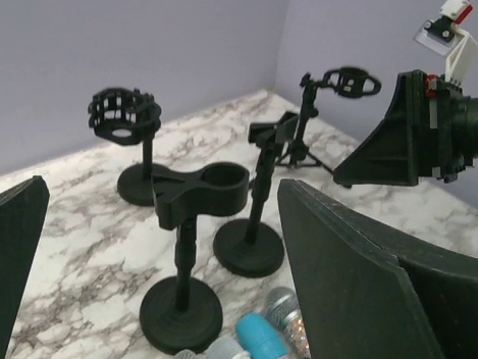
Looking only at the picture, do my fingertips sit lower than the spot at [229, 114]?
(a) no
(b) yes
b
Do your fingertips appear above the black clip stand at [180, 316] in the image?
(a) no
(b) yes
b
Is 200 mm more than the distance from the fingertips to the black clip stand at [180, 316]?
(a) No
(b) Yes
a
